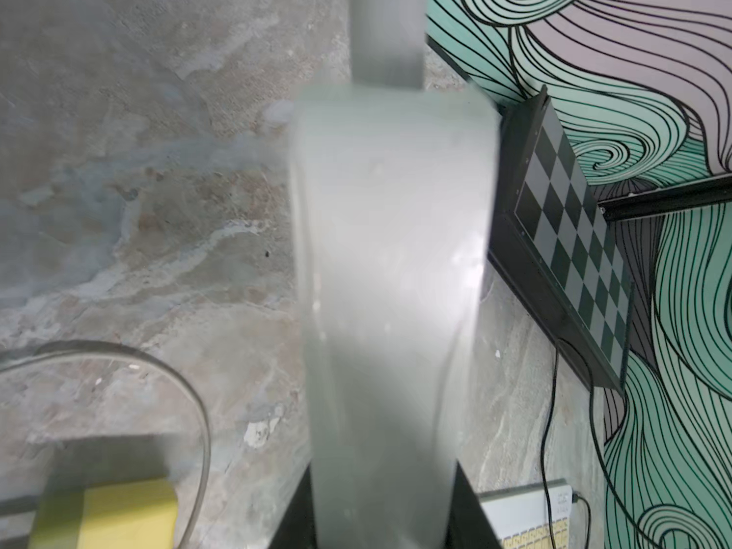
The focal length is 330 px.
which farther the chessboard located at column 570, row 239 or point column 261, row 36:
The chessboard located at column 570, row 239.
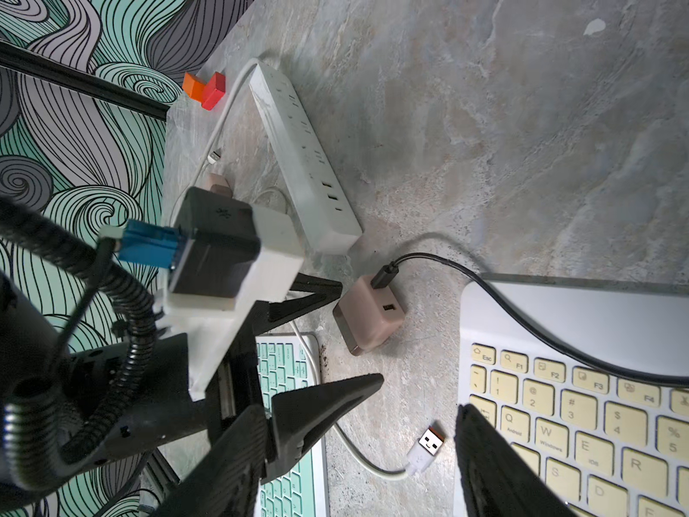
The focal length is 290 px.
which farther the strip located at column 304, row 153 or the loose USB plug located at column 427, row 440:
The strip.
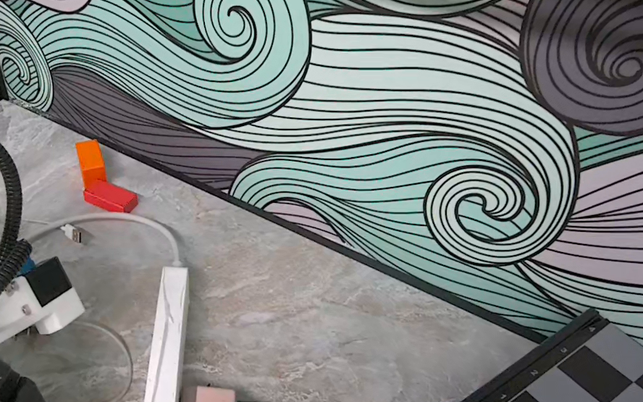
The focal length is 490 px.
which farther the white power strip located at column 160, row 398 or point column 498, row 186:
Point column 498, row 186.
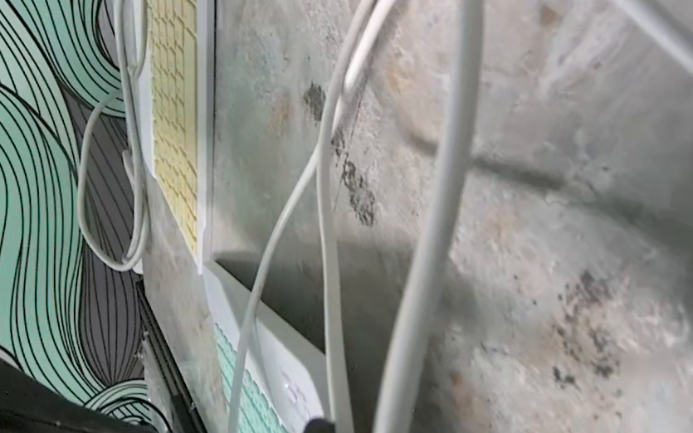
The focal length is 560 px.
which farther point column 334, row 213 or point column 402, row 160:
Point column 334, row 213.
